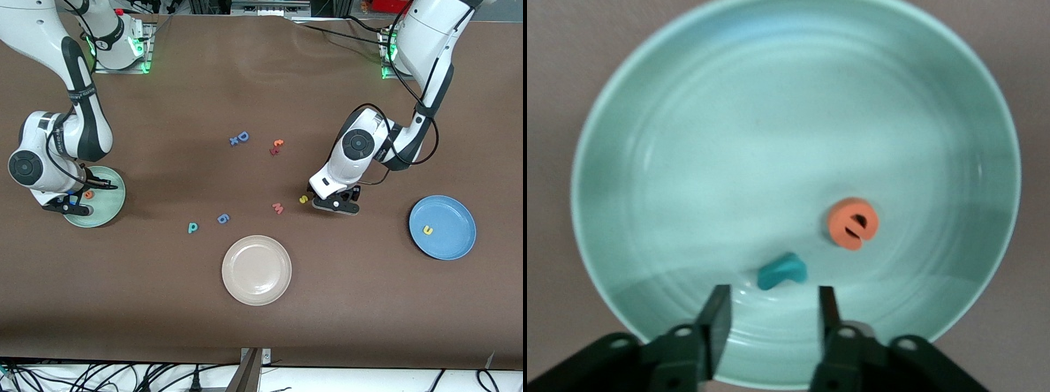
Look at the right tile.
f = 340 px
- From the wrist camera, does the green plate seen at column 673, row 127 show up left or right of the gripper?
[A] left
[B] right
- [A]
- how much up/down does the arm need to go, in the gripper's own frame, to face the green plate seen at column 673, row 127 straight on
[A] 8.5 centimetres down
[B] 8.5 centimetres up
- [B]
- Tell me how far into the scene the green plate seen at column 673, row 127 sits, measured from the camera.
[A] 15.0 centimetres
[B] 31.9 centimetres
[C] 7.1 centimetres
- [A]
